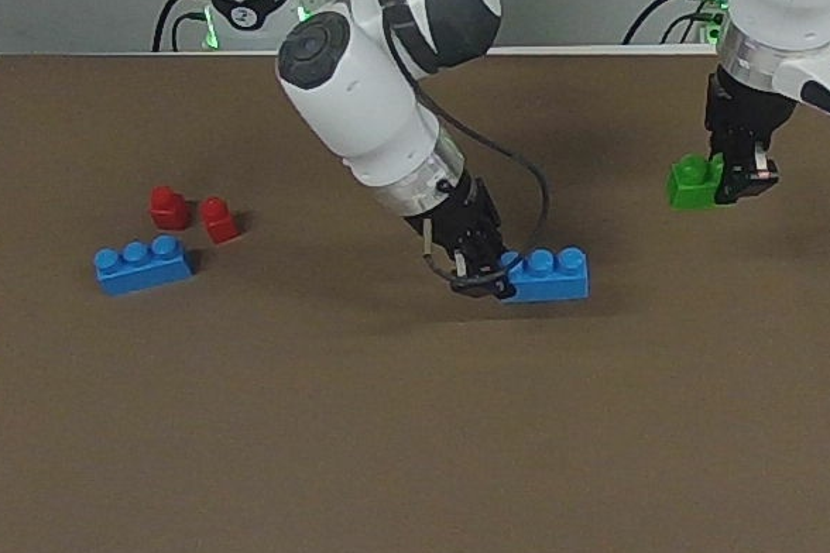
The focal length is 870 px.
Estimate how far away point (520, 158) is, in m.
1.134
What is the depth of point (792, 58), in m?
0.669
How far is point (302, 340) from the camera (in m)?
0.974
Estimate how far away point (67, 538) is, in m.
0.844
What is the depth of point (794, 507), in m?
0.876
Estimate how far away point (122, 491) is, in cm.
87.2
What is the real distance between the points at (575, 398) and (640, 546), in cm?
16.6
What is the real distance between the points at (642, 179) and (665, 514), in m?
0.426
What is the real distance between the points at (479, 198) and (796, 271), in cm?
44.0
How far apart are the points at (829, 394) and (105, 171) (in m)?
0.918
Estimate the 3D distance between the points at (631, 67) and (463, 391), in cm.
54.8
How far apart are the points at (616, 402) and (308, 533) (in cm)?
34.2
